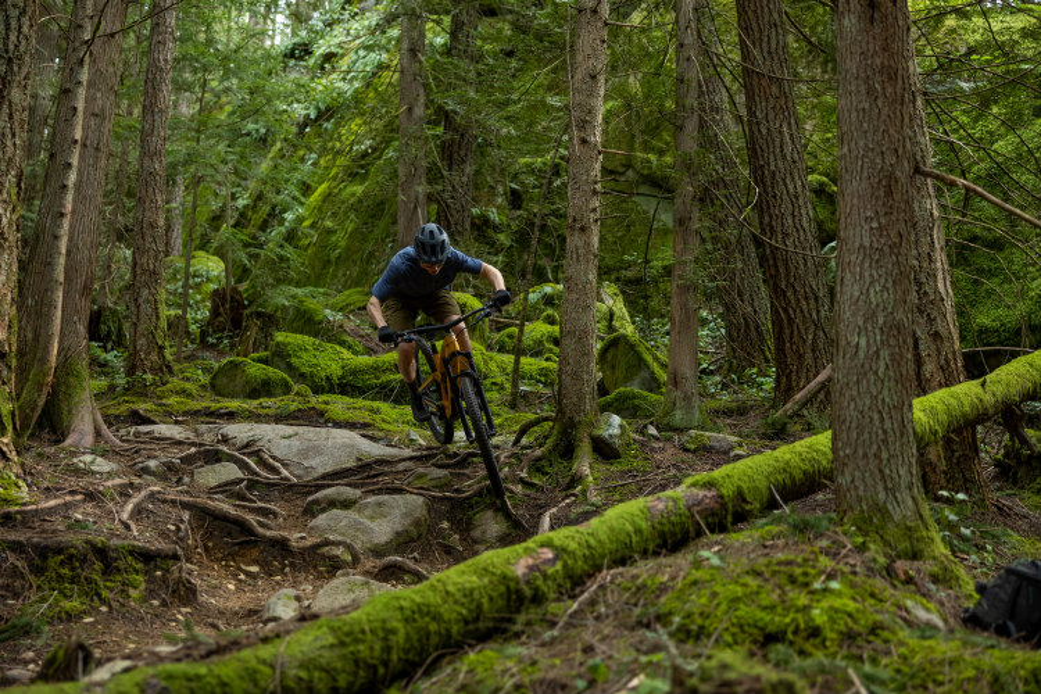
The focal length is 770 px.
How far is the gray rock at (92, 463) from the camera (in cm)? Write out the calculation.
Opposite edges: (74, 457), (117, 471)
Actual size ≈ 37.4 cm
Size in the image = √((117 − 74)² + (471 − 457)²) = 45 px
Distance from the camera = focal length × actual size ÷ size in the image = 770 × 37.4 ÷ 45 = 640.0 cm
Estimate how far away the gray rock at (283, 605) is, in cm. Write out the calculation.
Opposite edges: (262, 609), (300, 609)
Actual size ≈ 22.7 cm
Size in the image = 300 − 262 = 38 px
Distance from the camera = focal length × actual size ÷ size in the image = 770 × 22.7 ÷ 38 = 460.0 cm
